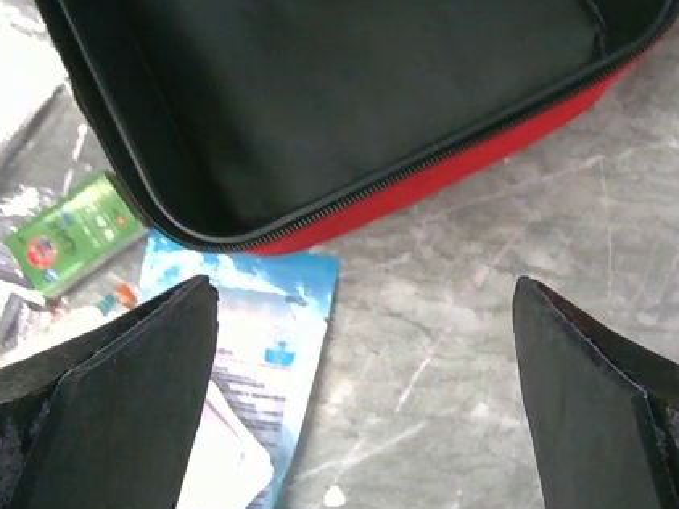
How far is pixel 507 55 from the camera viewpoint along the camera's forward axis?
0.30 metres

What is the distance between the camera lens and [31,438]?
0.08 m

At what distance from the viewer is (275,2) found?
312 millimetres

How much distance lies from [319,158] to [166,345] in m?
0.20

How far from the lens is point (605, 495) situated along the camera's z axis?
86mm

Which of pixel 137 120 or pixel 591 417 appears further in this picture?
pixel 137 120

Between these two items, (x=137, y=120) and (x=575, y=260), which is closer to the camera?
(x=137, y=120)

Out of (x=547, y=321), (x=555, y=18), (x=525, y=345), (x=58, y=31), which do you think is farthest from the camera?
(x=555, y=18)

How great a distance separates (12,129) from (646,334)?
12.87 inches

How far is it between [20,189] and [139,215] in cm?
6.7

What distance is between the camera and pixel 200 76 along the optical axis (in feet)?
1.03

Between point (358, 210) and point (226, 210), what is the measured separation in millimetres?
88

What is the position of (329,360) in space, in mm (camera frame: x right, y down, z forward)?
(-5, 51, 311)

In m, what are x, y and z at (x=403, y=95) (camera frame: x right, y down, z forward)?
(0.031, -0.077, 0.303)

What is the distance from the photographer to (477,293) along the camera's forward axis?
0.30 m

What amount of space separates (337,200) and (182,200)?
73mm

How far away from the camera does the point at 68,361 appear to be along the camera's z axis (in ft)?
0.32

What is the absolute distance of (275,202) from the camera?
30.8 centimetres

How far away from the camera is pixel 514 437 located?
300 millimetres

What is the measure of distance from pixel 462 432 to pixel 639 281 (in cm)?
11.2

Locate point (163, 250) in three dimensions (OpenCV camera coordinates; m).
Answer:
(-0.086, -0.002, 0.317)

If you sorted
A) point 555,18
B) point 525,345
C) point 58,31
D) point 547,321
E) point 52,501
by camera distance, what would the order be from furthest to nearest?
point 555,18, point 58,31, point 525,345, point 547,321, point 52,501
